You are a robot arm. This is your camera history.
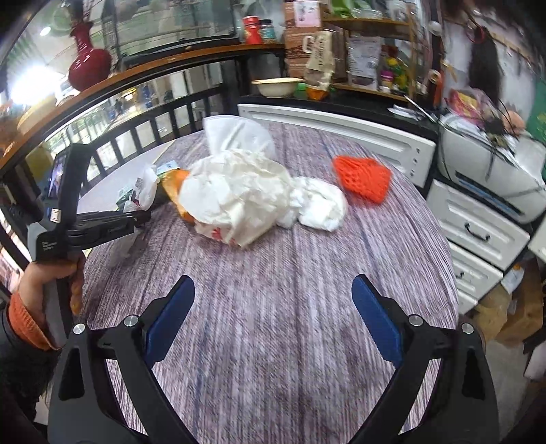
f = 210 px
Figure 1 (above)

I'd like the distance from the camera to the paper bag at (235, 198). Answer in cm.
18.3
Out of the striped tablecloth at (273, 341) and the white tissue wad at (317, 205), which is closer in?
striped tablecloth
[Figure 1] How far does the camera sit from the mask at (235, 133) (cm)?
25.6
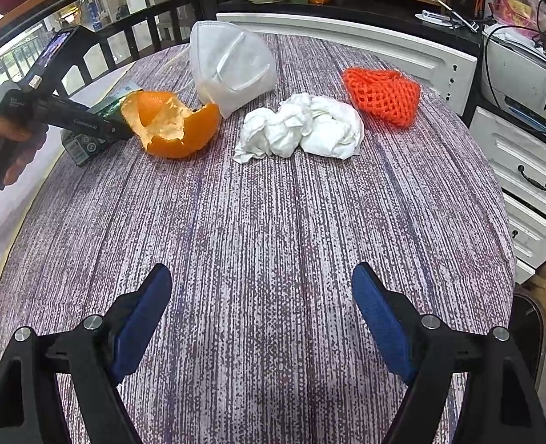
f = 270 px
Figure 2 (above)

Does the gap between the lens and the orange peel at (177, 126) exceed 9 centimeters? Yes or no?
yes
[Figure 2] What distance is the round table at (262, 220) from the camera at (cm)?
20.3
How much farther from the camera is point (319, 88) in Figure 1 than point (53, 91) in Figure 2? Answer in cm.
41.3
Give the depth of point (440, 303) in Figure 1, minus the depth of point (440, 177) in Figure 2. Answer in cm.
-5.9
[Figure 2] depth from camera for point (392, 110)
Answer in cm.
22.9
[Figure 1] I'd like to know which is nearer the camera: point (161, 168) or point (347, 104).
point (161, 168)
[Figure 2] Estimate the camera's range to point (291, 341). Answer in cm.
15.1
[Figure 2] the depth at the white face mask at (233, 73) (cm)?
24.1
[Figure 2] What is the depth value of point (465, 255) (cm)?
16.4
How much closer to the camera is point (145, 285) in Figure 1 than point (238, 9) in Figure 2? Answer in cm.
44.1
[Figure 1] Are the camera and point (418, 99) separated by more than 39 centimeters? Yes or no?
yes
